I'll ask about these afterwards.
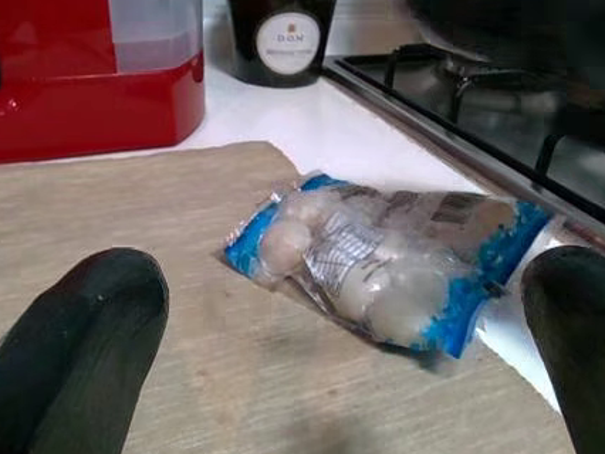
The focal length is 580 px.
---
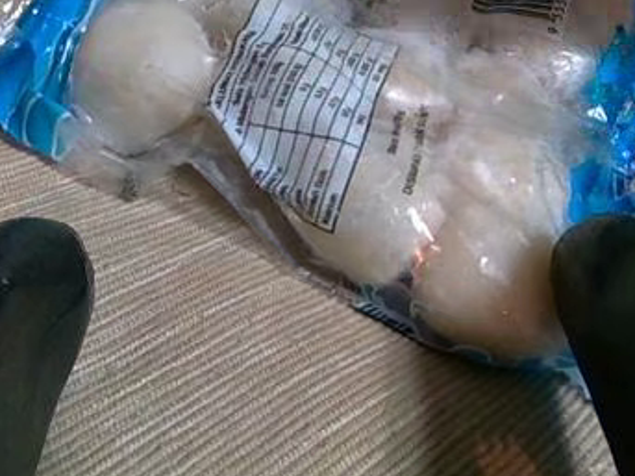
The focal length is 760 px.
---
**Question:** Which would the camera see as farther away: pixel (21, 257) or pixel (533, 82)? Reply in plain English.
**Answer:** Pixel (533, 82) is the farther one.

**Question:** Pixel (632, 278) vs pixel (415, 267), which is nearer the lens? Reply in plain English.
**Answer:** Pixel (632, 278) is nearer the lens.

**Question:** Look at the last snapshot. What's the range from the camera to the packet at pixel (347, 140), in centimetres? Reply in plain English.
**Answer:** Roughly 11 cm from the viewpoint.

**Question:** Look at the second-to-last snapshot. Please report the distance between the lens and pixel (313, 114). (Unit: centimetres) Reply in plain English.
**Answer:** About 47 cm from the camera.

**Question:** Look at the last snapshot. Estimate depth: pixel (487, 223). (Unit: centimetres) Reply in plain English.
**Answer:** I'd say 11 cm.

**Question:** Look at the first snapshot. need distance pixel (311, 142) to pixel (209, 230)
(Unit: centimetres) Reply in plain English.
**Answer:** Close to 15 cm.

